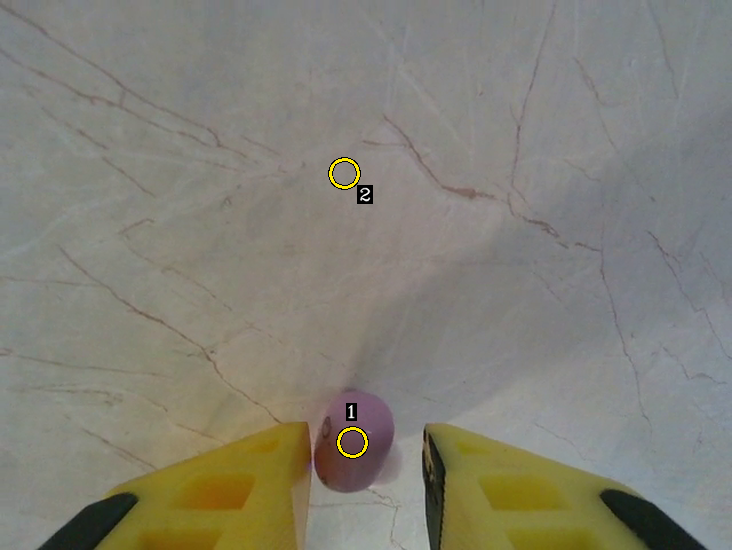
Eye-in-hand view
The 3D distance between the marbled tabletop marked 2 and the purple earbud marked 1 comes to 0.052 m.
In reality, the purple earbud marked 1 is 0.016 m wide.
